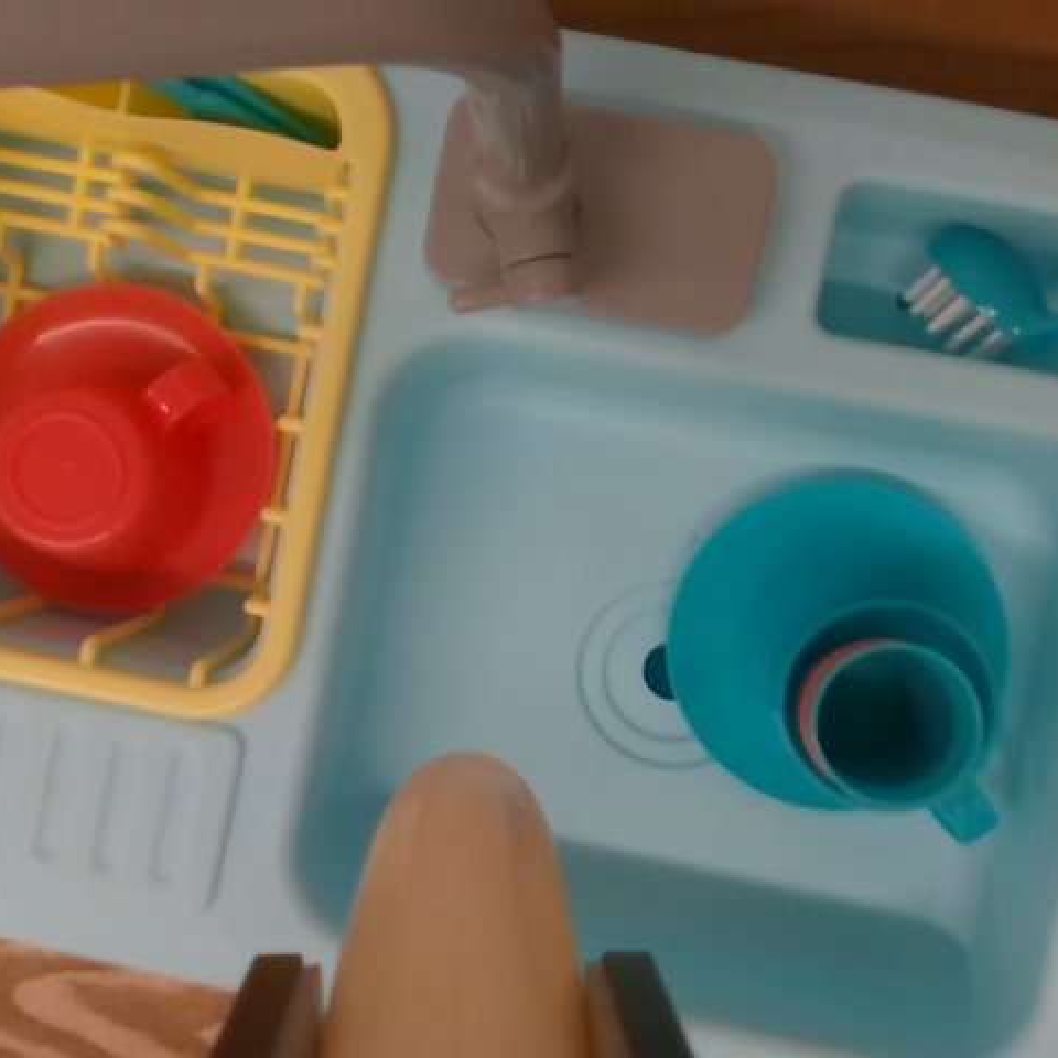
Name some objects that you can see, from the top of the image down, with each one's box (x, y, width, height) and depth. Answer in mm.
teal brush: [148, 77, 185, 68]; 362 mm
teal bowl: [666, 474, 344, 335]; 410 mm
teal cup: [791, 637, 207, 207]; 394 mm
red cup: [794, 637, 105, 143]; 356 mm

